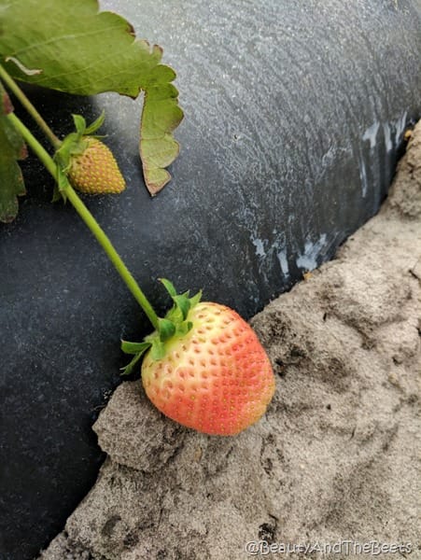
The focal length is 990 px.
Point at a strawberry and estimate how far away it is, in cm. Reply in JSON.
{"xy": [207, 371], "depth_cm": 28.1}
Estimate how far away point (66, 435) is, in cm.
29.0
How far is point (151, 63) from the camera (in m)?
0.272
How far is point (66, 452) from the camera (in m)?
0.291
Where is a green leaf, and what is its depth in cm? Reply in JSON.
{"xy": [159, 134], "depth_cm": 29.6}
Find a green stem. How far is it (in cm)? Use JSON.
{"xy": [88, 219], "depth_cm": 26.6}
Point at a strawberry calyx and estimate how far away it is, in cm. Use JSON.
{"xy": [164, 328], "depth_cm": 28.2}
